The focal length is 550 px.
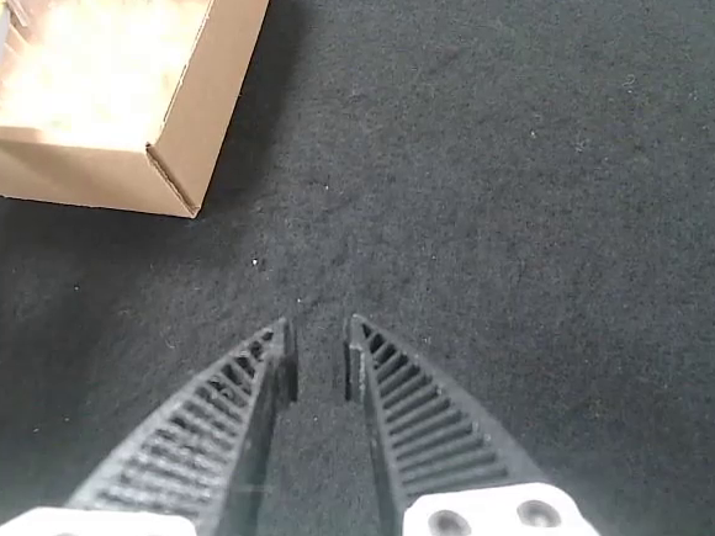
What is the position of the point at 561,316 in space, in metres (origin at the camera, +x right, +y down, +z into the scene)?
(0.077, 0.018, 0.210)

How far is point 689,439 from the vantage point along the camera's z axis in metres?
0.186

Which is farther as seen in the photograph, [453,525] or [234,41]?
[234,41]

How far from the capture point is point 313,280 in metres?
0.231

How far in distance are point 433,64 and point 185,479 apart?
0.757 ft

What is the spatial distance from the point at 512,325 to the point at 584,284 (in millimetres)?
33

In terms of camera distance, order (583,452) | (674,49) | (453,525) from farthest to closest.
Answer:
(674,49) → (583,452) → (453,525)

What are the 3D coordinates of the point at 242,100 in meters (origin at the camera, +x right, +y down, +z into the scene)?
(-0.058, -0.084, 0.280)

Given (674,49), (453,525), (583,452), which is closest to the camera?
(453,525)

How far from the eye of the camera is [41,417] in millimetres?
221

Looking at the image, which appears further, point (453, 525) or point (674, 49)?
point (674, 49)

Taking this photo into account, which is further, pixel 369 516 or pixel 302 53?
pixel 302 53

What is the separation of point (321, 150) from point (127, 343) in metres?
0.119

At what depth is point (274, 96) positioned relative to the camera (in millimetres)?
277

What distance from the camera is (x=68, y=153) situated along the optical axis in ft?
0.720

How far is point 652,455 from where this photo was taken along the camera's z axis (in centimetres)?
18.6

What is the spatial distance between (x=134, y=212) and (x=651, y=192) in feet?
0.738

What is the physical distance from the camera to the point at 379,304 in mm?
222

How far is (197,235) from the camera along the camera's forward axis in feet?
0.814

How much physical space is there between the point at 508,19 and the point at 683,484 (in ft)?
0.723

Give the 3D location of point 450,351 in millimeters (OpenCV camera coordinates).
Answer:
(35, 32, 210)

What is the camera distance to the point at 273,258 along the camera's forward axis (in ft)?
0.780

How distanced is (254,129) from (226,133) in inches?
0.56
